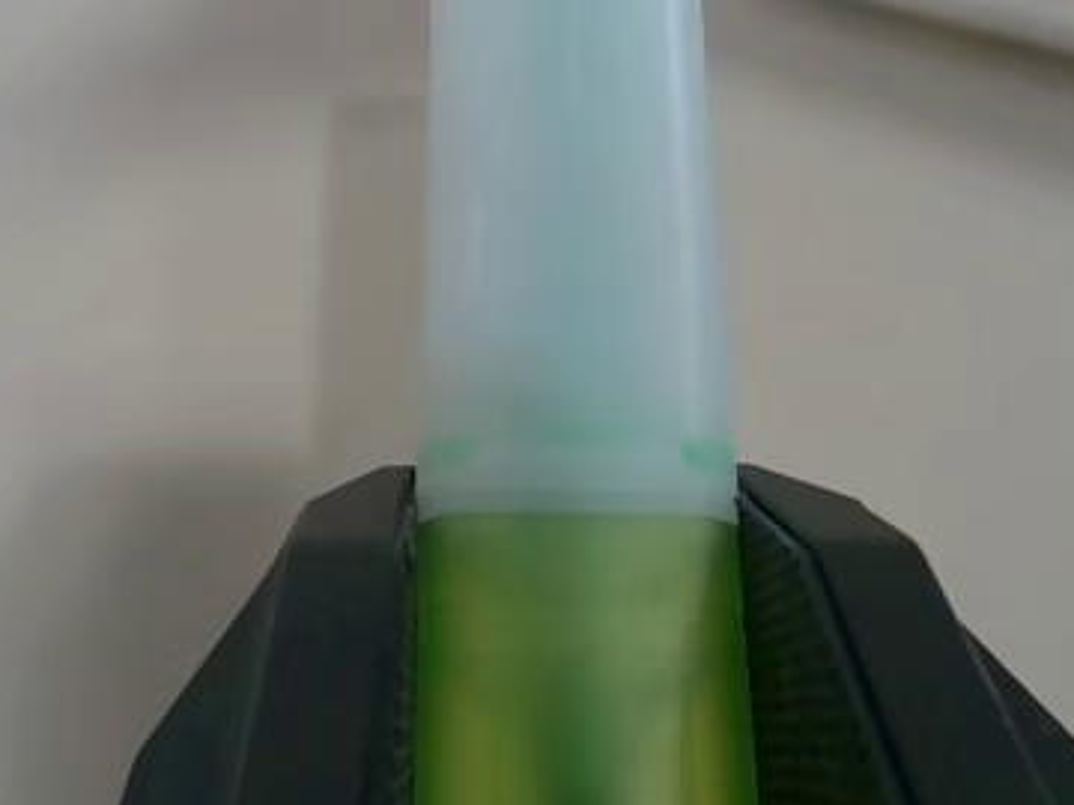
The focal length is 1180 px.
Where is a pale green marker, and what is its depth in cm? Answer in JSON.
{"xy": [586, 758], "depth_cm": 8.3}
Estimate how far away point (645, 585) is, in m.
0.09
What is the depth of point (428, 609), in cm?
8.8
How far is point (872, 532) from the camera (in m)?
0.08
